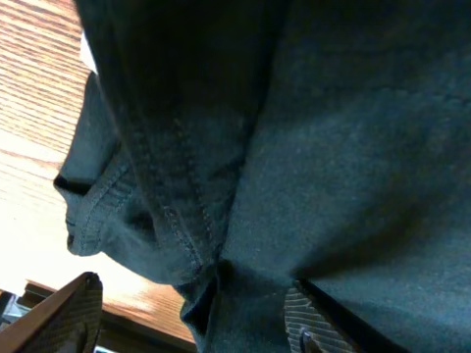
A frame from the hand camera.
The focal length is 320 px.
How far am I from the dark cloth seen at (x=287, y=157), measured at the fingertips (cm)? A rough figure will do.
The fingertips are 5cm from the dark cloth seen at (x=287, y=157).
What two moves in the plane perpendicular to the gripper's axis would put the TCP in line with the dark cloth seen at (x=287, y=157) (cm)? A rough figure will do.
The sideways and vertical offset from the gripper's axis to the dark cloth seen at (x=287, y=157) is 3cm to the right and 4cm up.
